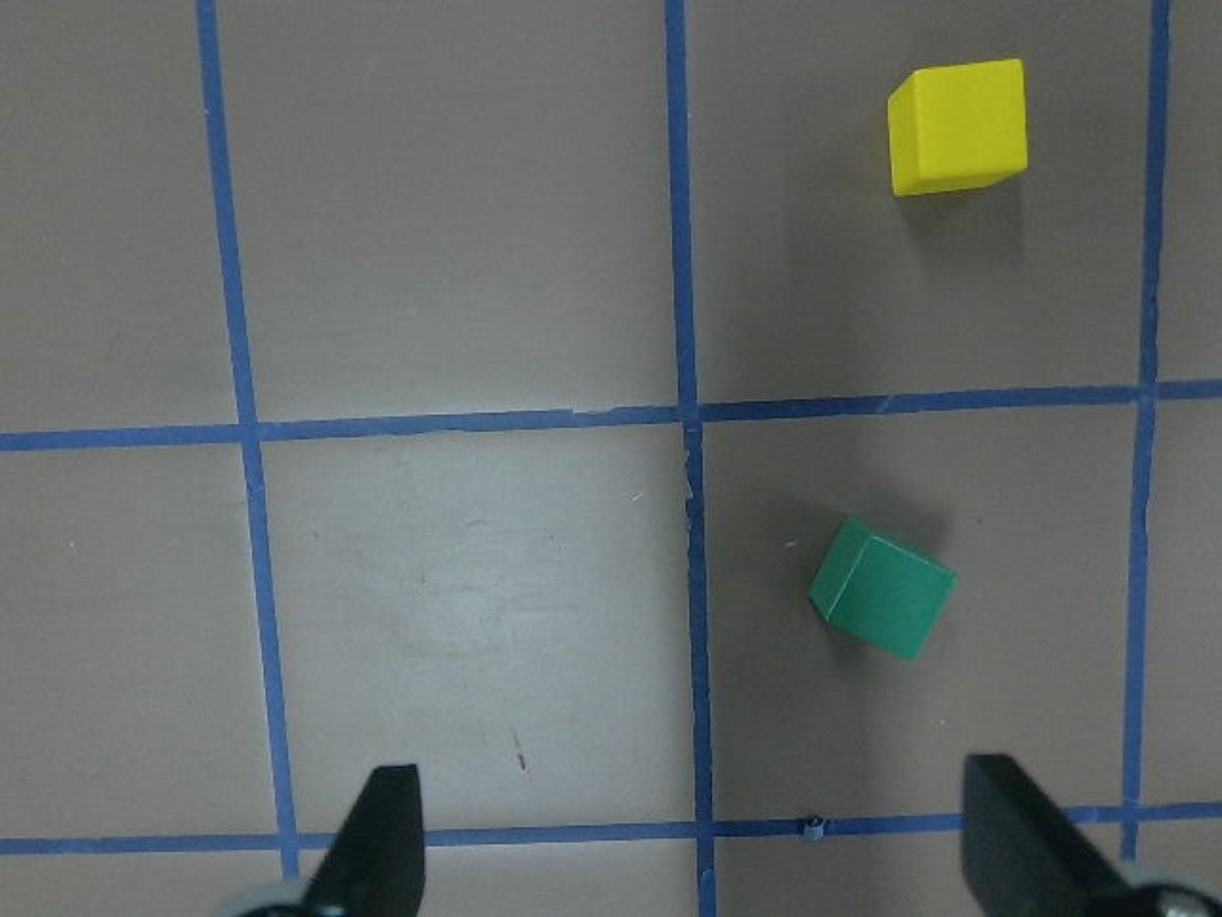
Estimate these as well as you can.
In standard image coordinates, where y grows downward, which of the yellow cube at pixel [957, 119] or the green cube at pixel [881, 591] has the smaller y value?
the yellow cube
After spinning the image half a turn, is the yellow cube at pixel [957, 119] on the left-hand side?
yes
With sorted(objs, key=lambda o: -o.x), would the green cube at pixel [881, 591] appear before or after a detection at the image's centre column?
before
Because of the green cube at pixel [881, 591], which side of the frame is the risky lane, right or left?
right
